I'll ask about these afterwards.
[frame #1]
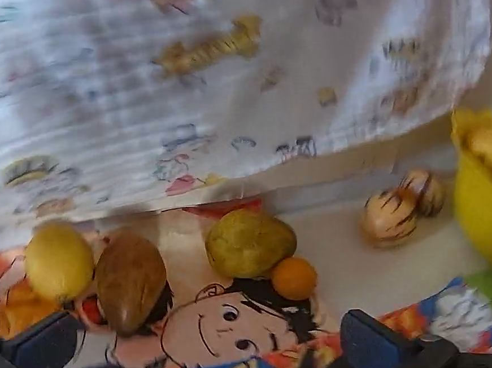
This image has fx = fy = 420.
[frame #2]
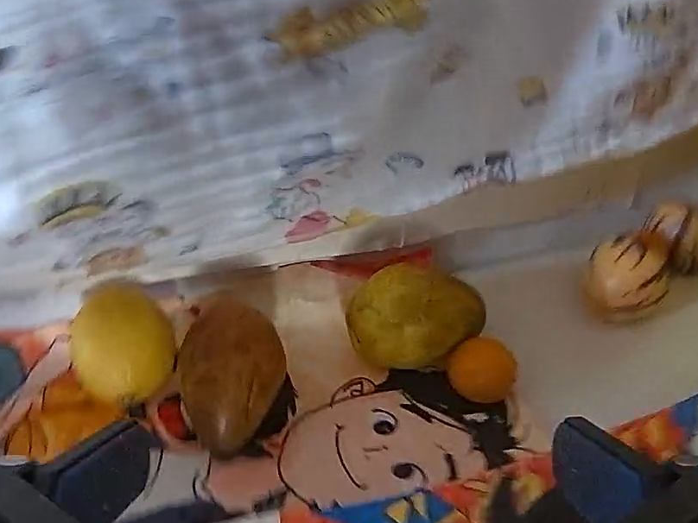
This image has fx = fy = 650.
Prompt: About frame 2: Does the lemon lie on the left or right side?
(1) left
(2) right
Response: (1)

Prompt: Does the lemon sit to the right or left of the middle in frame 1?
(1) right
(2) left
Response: (2)

